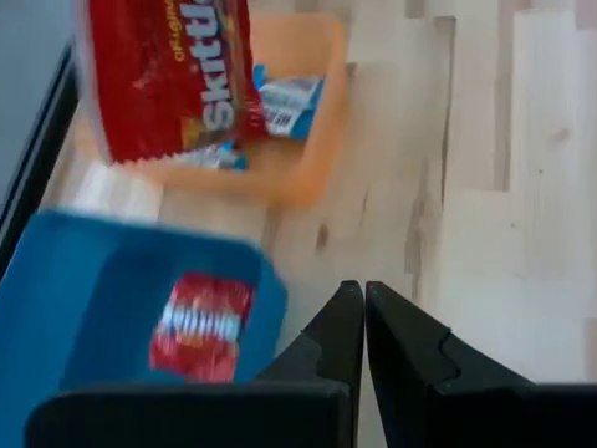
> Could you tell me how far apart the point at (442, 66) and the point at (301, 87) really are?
0.113 meters
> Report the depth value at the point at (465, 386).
0.054 meters
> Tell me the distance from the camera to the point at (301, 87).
0.326 meters
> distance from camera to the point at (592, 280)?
0.233 meters
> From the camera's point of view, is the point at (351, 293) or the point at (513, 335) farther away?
The point at (513, 335)
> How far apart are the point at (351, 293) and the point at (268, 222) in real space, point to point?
0.221 meters
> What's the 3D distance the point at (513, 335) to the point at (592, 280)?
0.059 meters
